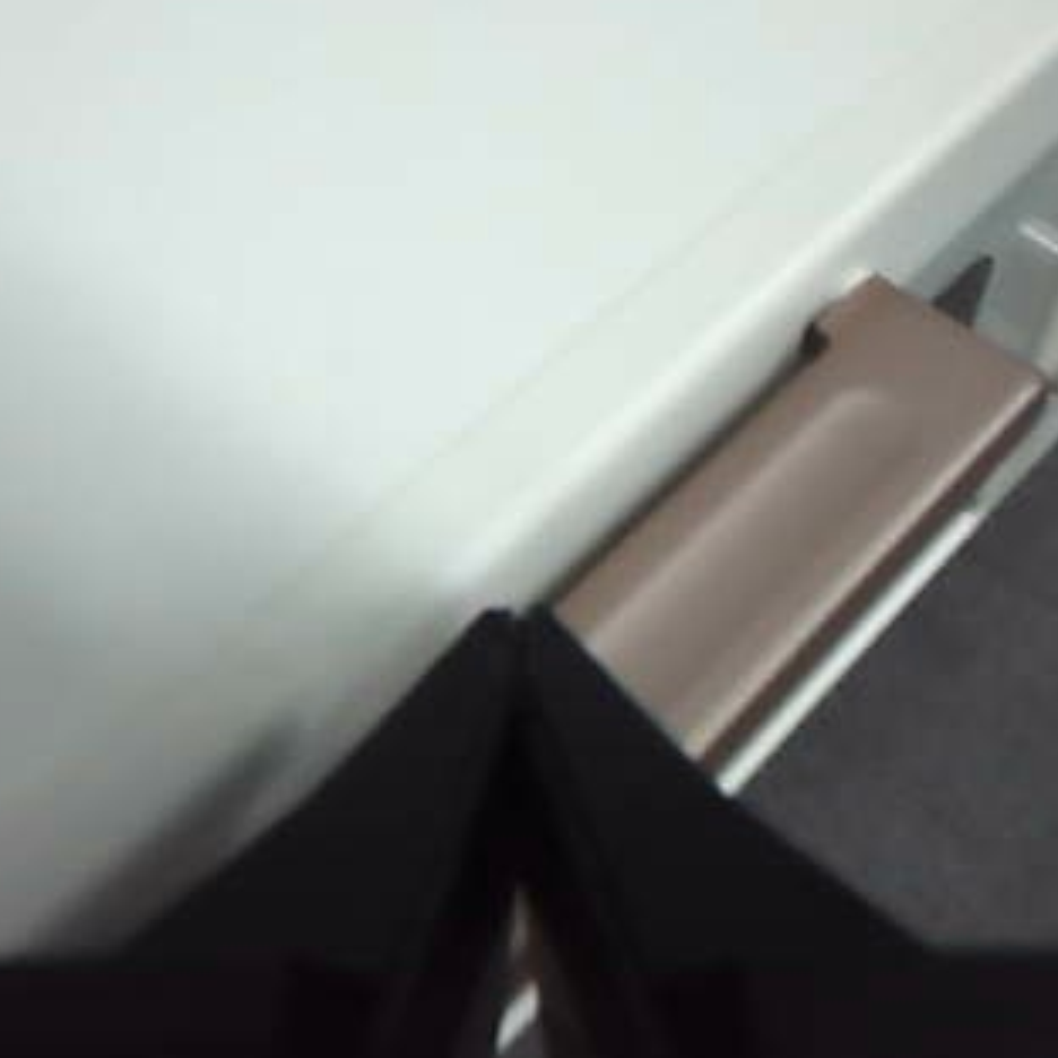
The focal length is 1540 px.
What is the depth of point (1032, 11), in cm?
20.9
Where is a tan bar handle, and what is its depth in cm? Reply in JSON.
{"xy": [717, 601], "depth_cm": 17.1}
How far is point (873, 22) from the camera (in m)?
0.207
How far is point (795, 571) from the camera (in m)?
0.173
